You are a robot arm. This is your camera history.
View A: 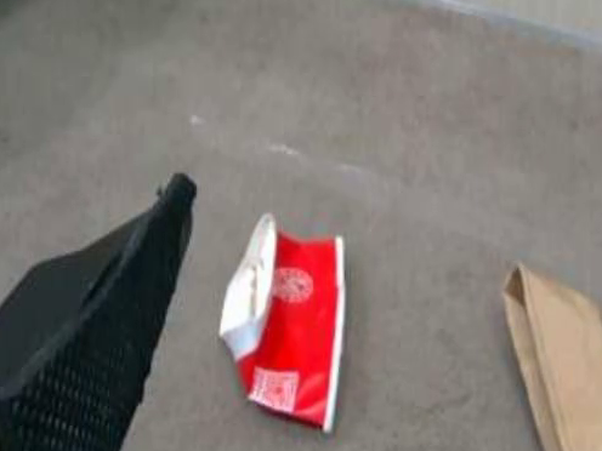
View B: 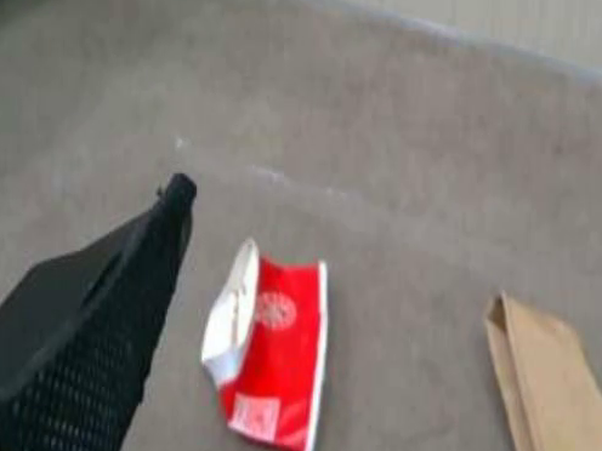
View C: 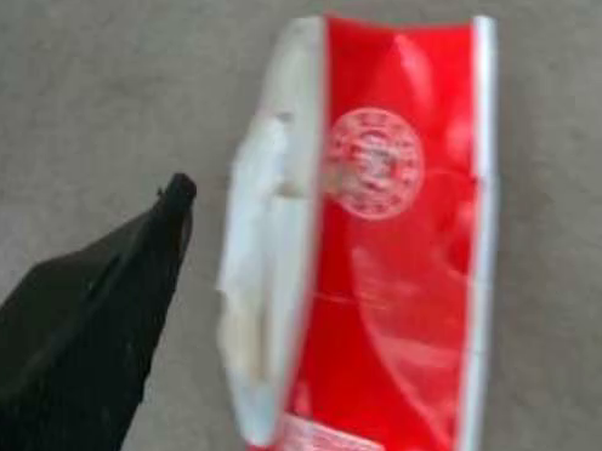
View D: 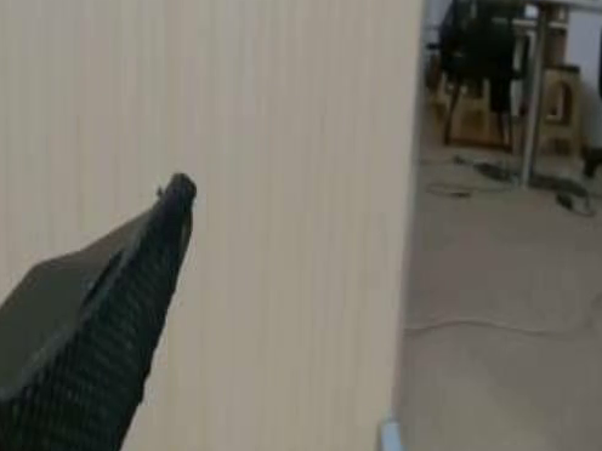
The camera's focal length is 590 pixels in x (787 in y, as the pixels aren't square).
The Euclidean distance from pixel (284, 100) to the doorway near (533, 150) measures 2697 millimeters.
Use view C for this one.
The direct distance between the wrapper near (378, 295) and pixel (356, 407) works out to 31 millimeters.
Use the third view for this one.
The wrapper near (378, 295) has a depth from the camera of 213 millimeters.
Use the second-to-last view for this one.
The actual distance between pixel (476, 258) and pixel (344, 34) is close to 88 millimeters.
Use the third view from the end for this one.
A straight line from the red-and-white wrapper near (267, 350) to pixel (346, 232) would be 174 millimeters long.
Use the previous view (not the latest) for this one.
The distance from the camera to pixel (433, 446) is 199 millimeters.
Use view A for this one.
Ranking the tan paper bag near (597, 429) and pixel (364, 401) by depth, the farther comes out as pixel (364, 401).
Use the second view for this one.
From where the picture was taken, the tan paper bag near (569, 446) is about 420 millimeters away.
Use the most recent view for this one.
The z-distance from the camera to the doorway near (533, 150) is 3161 millimeters.
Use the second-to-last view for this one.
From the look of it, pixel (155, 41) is 293 millimeters from the camera.
